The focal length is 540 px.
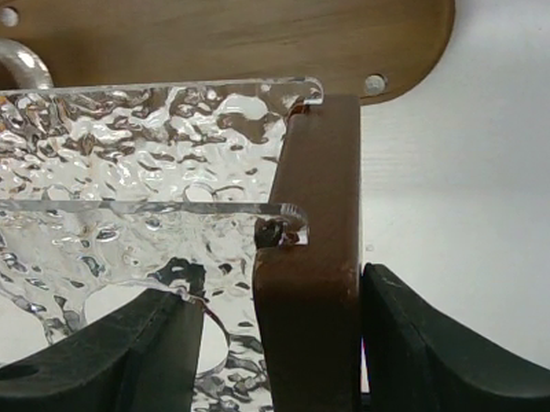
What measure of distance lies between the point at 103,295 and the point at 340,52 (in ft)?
0.75

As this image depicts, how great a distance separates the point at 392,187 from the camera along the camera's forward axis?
35.6cm

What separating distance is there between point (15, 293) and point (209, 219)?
0.165 feet

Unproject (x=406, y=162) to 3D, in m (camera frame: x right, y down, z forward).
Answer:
(0.085, -0.028, 0.348)

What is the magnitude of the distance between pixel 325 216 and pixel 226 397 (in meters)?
0.05

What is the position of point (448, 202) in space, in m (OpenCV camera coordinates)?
(0.114, -0.002, 0.352)

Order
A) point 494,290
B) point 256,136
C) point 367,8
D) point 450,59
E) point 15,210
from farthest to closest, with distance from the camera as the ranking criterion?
1. point 494,290
2. point 450,59
3. point 367,8
4. point 256,136
5. point 15,210

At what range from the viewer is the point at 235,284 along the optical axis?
0.11 meters

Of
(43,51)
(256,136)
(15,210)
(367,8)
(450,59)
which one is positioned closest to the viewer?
(15,210)

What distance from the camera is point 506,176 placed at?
13.23 inches

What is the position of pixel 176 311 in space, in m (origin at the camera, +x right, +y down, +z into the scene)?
(-0.019, 0.021, 0.108)

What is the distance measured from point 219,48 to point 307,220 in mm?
242

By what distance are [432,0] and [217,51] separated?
12.4 cm

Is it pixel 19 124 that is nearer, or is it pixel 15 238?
pixel 15 238

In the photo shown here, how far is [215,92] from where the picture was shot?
0.15 meters

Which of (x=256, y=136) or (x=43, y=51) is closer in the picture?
(x=256, y=136)

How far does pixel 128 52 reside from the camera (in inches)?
13.14

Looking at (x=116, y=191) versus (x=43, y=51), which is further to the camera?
(x=43, y=51)

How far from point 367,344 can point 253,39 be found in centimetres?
22.7

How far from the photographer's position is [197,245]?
10.3 cm

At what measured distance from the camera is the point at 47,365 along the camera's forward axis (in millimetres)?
75

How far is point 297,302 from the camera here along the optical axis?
0.306 feet

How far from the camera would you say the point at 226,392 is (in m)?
0.12
